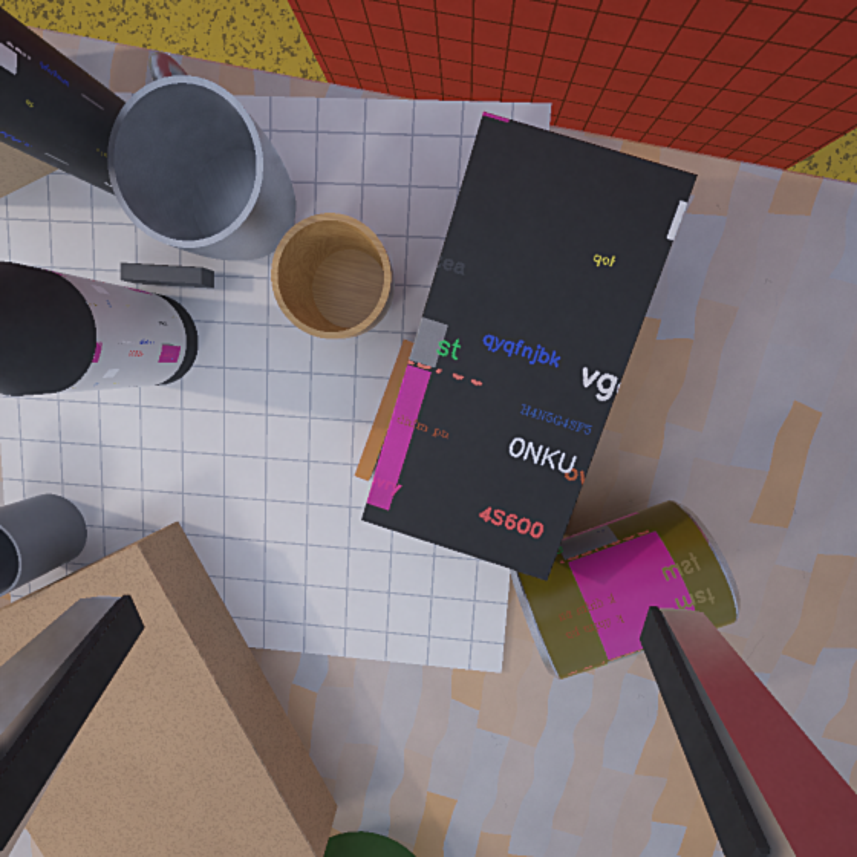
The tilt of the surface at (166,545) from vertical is 0°.
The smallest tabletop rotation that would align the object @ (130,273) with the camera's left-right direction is 4°.
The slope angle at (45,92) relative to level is 90°.
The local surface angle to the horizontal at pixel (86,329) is 90°.
